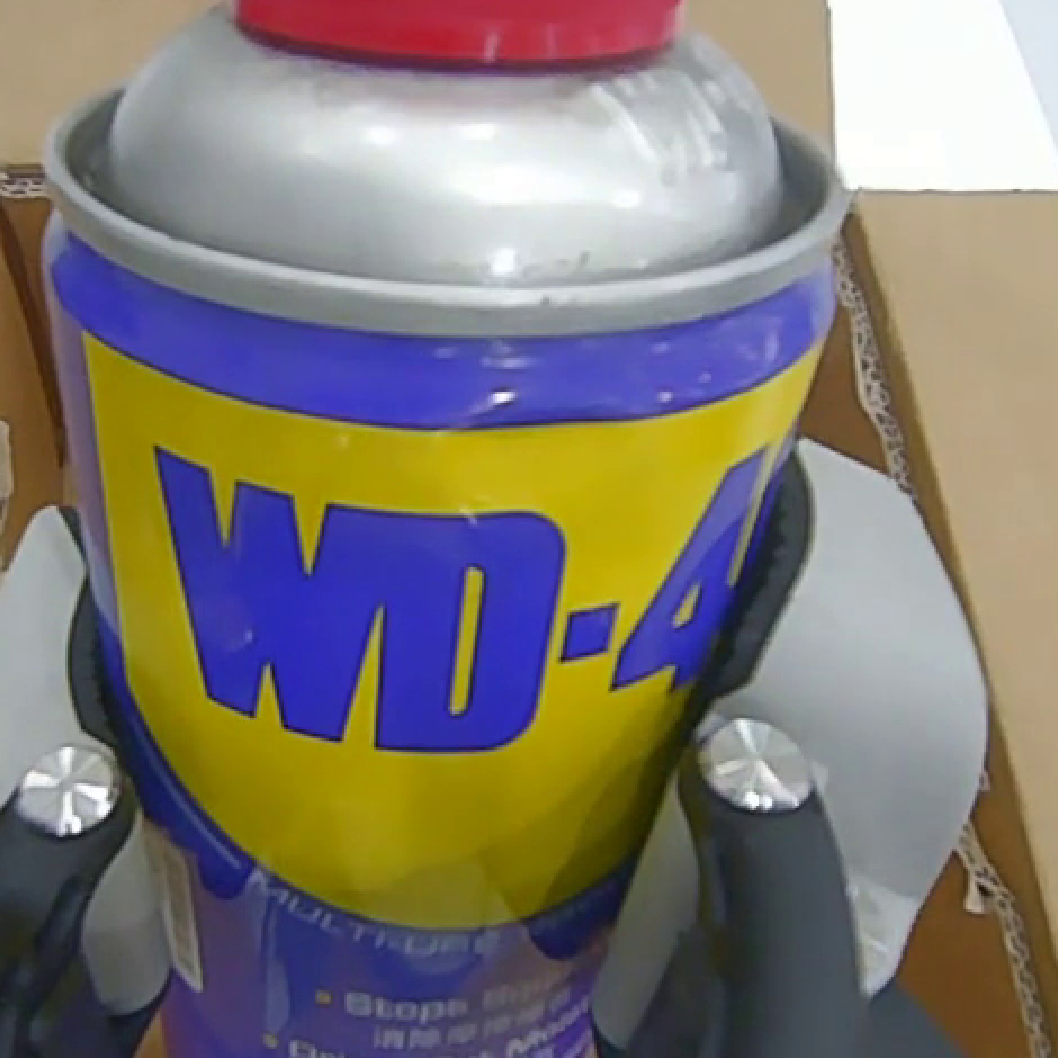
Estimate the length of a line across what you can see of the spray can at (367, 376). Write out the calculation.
Real span ≈ 5.8 cm
Opposite edges: (66, 408), (825, 328)
Apparent span = sqrt((825 - 66)^2 + (408 - 328)^2) = 763 px
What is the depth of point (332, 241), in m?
0.070
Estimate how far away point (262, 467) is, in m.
0.074
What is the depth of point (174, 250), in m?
0.069
